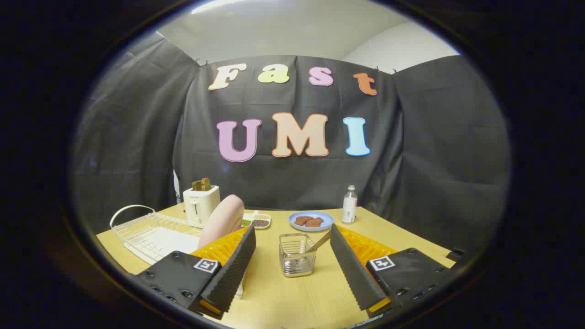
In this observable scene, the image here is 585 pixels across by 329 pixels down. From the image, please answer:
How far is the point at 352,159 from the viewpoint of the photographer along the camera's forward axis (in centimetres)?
99.7

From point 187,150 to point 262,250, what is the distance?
2.858 ft

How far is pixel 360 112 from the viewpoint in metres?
0.988

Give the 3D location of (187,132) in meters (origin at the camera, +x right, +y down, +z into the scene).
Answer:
(-0.738, -0.300, 0.794)

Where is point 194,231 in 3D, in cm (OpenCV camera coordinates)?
(-39.4, 27.4, 43.5)

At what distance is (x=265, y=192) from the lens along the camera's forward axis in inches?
37.80

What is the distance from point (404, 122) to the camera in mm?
954

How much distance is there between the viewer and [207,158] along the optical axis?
0.867 meters

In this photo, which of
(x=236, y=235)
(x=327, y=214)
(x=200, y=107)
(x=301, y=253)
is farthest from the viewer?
(x=200, y=107)

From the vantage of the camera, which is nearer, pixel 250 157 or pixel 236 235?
pixel 236 235

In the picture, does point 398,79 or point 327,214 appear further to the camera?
point 398,79

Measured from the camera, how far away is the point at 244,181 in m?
0.937

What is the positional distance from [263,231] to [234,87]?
3.484 feet

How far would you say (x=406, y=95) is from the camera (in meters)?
0.860

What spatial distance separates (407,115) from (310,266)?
134.8 centimetres

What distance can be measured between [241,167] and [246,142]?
18.7 cm

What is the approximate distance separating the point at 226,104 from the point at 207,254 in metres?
1.060

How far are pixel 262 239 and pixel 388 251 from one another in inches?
20.10

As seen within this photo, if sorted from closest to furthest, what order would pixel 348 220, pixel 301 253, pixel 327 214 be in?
pixel 301 253
pixel 348 220
pixel 327 214

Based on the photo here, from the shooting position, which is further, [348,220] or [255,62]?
[255,62]

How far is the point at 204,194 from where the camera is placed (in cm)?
49.8

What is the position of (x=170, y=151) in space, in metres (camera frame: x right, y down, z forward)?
(-0.873, -0.157, 0.758)

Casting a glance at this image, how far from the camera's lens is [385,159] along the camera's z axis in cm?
100.1
